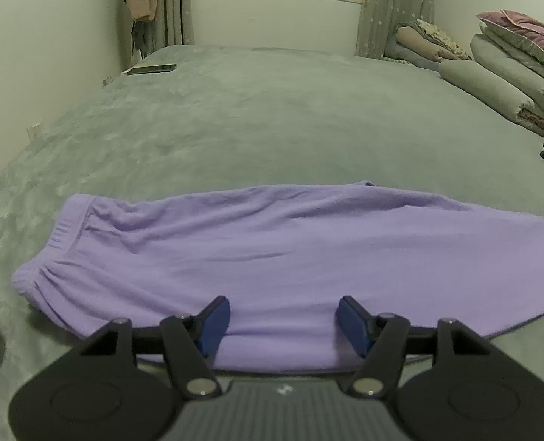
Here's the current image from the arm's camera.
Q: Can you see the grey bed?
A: Yes
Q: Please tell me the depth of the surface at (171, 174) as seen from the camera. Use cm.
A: 27.5 centimeters
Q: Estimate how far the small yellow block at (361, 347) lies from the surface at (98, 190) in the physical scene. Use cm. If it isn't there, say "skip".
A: skip
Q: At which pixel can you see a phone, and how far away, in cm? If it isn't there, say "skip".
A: (151, 68), 77.5 centimeters
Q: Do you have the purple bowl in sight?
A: No
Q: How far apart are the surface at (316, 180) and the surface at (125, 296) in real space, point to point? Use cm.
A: 20.1 centimeters
